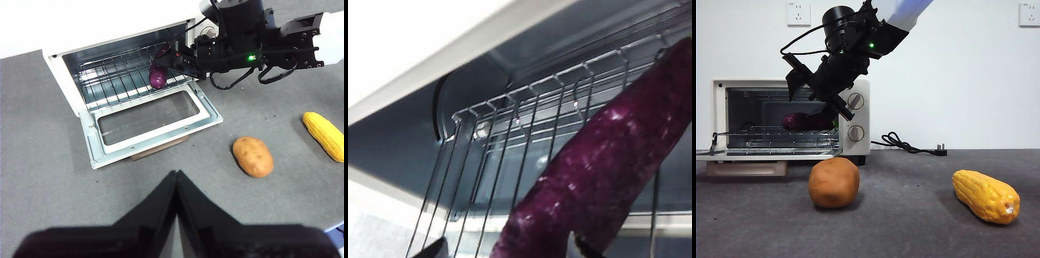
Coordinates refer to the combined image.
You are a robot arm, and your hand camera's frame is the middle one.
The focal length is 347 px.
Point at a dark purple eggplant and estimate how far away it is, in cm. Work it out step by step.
Location: (589, 195)
Edges: (564, 145), (637, 195)
Span in pixels = √((637 - 564)² + (195 - 145)²) = 88 px
True span ≈ 3.7 cm
Depth = focal length × true span / span in pixels = 347 × 3.7 / 88 = 14.6 cm
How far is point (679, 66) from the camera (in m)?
0.161
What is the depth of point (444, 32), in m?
0.084
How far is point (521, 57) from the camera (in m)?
0.378
